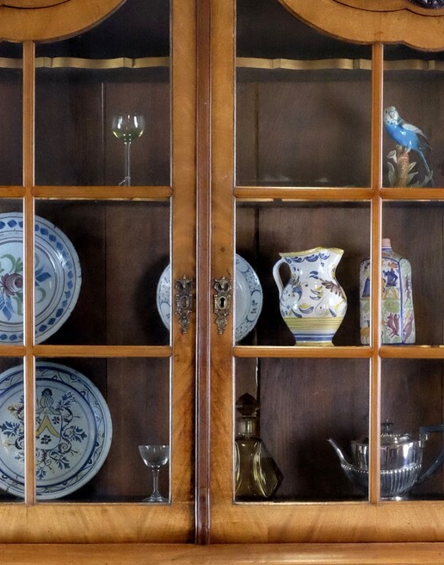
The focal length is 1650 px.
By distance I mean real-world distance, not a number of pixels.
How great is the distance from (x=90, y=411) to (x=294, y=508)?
474mm

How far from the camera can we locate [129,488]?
336cm

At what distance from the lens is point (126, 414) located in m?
3.38

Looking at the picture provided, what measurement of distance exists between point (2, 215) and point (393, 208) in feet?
2.63

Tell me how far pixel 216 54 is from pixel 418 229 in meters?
0.55

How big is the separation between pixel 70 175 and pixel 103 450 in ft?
1.87

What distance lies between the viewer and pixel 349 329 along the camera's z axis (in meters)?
3.42

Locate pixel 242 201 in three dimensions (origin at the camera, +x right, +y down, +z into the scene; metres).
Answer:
(0.04, -0.16, 3.33)

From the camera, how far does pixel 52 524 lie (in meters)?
3.25

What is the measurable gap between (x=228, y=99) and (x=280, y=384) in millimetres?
601

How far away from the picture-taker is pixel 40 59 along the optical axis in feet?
11.0

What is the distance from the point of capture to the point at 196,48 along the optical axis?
3287 mm

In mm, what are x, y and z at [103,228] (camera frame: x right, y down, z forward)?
(-242, -110, 3394)

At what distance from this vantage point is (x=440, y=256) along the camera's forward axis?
343 cm

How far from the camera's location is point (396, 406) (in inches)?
134

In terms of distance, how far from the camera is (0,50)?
10.9 ft

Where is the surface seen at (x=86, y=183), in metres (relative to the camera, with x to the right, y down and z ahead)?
(-0.27, -0.20, 3.36)

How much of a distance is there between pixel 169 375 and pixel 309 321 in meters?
0.32
